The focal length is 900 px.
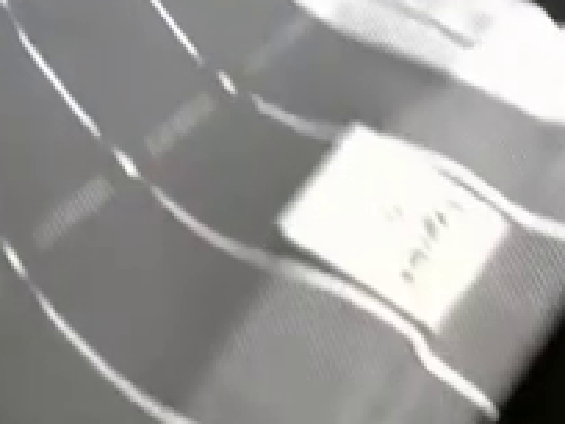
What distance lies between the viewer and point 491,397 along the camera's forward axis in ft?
0.459

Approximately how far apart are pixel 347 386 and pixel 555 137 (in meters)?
0.064

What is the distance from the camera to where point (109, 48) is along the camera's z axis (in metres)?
0.169

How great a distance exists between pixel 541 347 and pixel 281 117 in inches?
2.75

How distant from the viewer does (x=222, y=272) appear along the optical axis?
159 millimetres

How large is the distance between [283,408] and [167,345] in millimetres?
22

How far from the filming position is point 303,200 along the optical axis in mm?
163

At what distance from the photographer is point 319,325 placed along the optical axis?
0.148 meters

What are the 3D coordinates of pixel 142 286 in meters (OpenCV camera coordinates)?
(-0.024, 0.013, 0.149)

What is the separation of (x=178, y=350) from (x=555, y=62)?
3.79 inches

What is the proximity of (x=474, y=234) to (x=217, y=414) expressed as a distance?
5.3 centimetres

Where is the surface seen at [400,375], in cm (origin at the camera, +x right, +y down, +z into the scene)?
(1.8, 2.6, 14.1)

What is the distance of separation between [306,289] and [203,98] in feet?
0.155

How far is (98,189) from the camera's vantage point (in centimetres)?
15.3

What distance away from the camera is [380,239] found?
6.11 inches

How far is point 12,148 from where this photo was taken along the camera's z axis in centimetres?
14.7

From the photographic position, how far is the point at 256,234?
0.545ft

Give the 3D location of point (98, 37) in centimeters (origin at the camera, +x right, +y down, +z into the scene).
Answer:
(-3.5, -3.2, 16.9)
